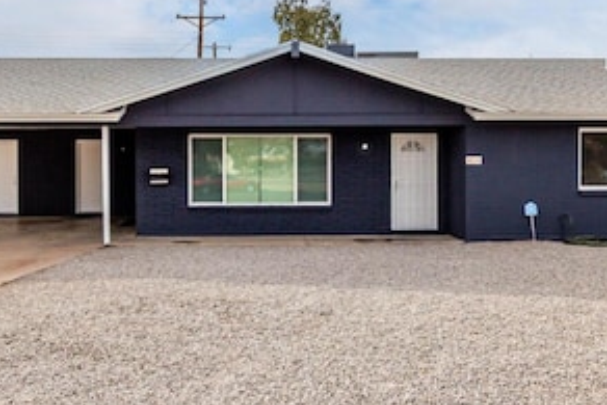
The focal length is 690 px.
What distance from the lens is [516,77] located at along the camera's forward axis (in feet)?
46.8

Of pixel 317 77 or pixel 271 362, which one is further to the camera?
pixel 317 77

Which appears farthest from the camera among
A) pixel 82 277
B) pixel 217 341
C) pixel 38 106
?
pixel 38 106

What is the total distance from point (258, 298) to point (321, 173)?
19.1 feet

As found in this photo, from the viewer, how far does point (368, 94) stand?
1231 cm

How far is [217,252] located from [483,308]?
5.13 metres

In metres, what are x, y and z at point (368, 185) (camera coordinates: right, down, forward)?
(1.23, -0.33, 13.18)

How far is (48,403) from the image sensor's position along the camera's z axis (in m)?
4.38

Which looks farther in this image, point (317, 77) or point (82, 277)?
point (317, 77)

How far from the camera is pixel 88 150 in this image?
56.7ft

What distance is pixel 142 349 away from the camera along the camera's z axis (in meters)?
5.62

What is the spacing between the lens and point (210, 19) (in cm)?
3061

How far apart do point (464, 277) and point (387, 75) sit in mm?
4330

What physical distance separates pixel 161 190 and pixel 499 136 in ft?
20.5

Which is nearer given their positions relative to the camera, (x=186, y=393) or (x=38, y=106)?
(x=186, y=393)

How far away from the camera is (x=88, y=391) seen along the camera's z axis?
4614 mm

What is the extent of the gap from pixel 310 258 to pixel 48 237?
18.9ft

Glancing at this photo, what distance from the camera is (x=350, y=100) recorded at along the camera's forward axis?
40.3ft

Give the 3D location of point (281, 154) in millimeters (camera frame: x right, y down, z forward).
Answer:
(-421, -918, 13040)

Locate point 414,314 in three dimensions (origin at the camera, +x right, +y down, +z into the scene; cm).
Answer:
(106, 107, 677)

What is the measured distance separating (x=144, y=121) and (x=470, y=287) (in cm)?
663

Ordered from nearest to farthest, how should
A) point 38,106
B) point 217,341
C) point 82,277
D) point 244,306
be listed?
point 217,341 < point 244,306 < point 82,277 < point 38,106

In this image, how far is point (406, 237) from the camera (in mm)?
12907
